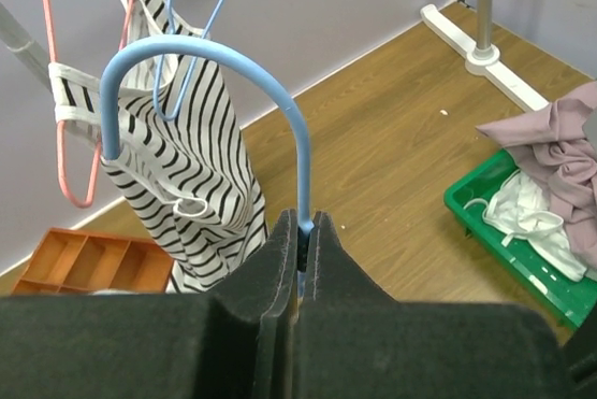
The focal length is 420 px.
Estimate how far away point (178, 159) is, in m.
0.412
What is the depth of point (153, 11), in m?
0.493
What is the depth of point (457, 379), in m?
0.030
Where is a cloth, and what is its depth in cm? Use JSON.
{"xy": [515, 211], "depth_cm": 57.5}
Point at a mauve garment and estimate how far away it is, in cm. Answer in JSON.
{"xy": [544, 141], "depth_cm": 54.2}
